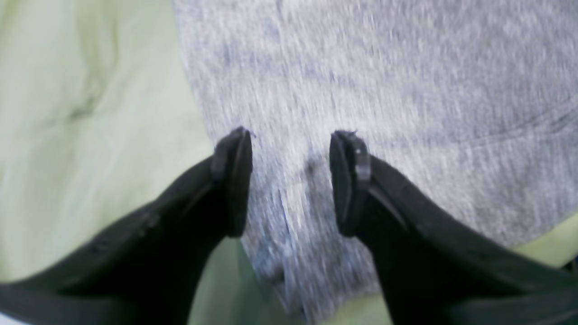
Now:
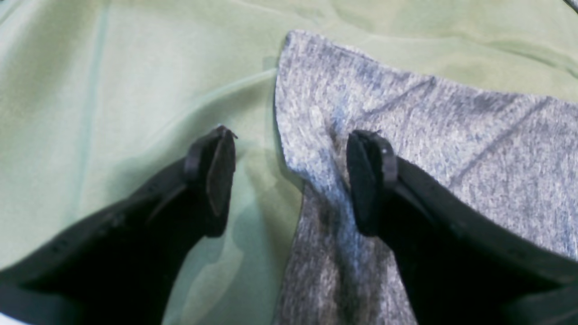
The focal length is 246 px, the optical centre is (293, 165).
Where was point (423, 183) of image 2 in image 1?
on the gripper
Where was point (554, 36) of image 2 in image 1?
out of view
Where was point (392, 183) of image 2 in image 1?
on the gripper
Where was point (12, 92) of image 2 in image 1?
out of view
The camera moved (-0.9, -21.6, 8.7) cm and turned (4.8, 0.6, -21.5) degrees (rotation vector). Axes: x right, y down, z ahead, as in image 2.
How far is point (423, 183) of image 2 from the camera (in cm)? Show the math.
Same point in image 1: it moves with the camera, so can't triangulate
Estimated depth ≈ 7.3 cm
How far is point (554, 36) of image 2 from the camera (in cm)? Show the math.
Same point in image 1: out of view, so can't triangulate
Estimated depth ≈ 18.3 cm
